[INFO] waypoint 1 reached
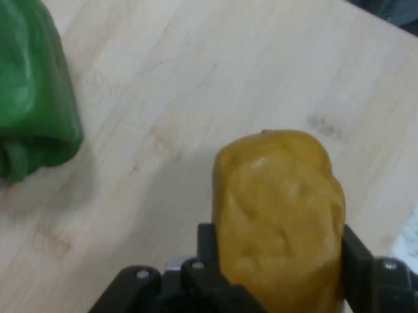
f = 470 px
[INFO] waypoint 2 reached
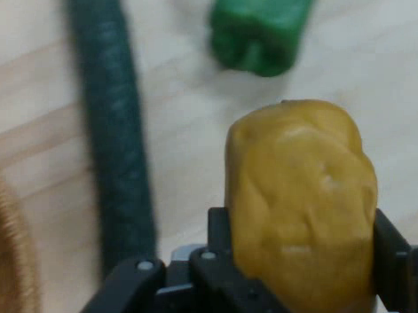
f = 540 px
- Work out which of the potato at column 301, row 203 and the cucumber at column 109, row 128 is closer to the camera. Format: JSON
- {"value": "potato"}
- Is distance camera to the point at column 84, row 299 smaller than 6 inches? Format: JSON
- {"value": false}
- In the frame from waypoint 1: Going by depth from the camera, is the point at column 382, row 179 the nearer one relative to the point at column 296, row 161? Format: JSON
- {"value": false}
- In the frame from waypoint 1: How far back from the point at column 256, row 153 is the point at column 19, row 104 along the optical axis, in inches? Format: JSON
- {"value_in": 1.6}
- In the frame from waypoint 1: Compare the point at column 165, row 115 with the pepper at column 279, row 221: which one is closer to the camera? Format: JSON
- {"value": "pepper at column 279, row 221"}
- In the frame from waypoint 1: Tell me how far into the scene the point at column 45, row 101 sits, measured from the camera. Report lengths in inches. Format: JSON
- {"value_in": 8.2}
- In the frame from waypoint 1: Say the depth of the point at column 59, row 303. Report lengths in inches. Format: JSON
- {"value_in": 9.6}
